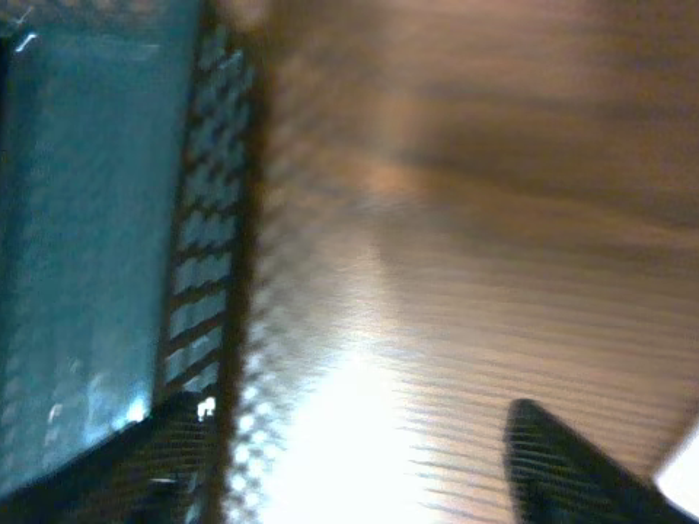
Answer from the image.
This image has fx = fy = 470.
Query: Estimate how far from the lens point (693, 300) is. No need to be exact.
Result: Its depth is about 165 millimetres.
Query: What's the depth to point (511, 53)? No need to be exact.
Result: I'd estimate 168 millimetres.
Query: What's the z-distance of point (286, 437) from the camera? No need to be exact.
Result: Roughly 184 millimetres.
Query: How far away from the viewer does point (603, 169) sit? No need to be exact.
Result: Estimated at 167 millimetres.
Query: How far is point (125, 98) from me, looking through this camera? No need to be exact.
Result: Looks like 181 millimetres.
